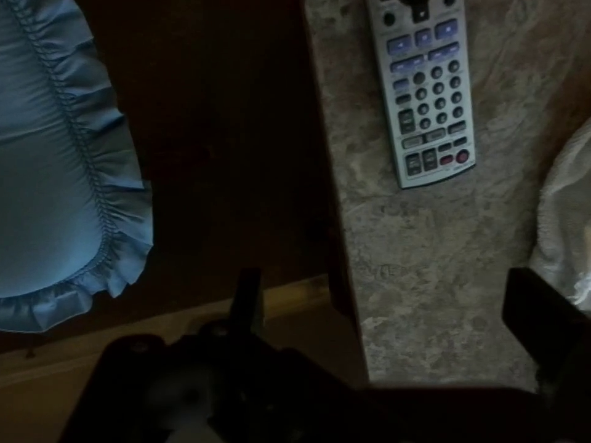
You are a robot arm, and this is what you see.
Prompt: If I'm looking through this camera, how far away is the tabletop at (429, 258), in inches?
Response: 12.8

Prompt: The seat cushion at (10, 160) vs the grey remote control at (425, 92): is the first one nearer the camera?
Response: nope

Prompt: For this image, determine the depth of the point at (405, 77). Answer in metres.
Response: 0.247

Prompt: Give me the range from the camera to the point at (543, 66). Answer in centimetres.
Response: 27.4

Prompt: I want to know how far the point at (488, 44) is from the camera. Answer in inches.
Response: 10.4

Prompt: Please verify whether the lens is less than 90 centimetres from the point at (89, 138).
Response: yep

